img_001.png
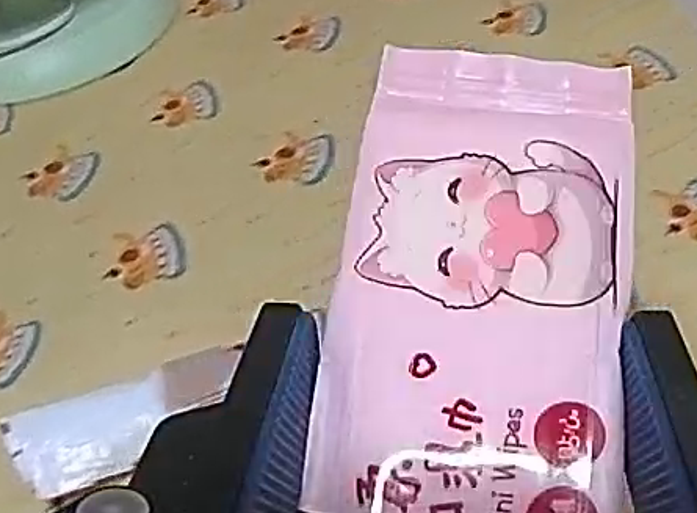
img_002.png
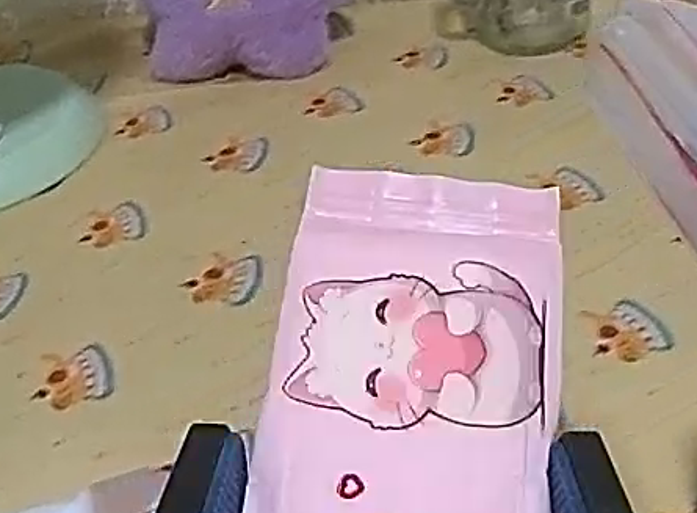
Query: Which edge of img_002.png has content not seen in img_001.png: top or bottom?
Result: top
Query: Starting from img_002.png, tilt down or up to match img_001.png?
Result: down
